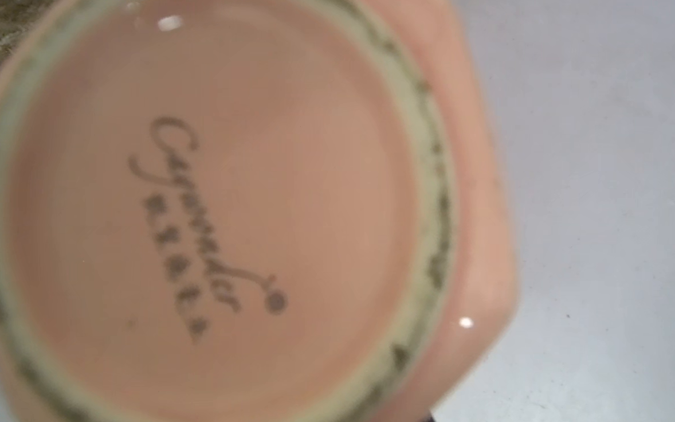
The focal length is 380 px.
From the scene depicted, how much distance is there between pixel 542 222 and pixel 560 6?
0.08 m

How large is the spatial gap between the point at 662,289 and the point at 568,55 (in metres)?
0.09

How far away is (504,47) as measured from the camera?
0.14m

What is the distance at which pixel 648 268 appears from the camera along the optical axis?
0.13 metres

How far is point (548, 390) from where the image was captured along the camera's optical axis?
0.14 m

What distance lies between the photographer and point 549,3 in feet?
0.46

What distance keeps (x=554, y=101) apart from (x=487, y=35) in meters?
0.03

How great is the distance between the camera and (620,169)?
135 millimetres

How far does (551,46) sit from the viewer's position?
0.14m

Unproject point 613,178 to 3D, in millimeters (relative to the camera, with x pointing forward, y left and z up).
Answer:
(136, -101, 11)

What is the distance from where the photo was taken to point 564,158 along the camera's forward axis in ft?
0.45

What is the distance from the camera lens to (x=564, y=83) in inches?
5.43

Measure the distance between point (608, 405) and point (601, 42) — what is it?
0.406 feet

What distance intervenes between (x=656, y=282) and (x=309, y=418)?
5.62 inches

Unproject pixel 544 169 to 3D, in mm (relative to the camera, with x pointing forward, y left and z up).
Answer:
(139, -77, 14)

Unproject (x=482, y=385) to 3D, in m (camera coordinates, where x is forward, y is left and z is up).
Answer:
(0.141, -0.054, -0.060)

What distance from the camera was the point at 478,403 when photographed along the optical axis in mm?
141
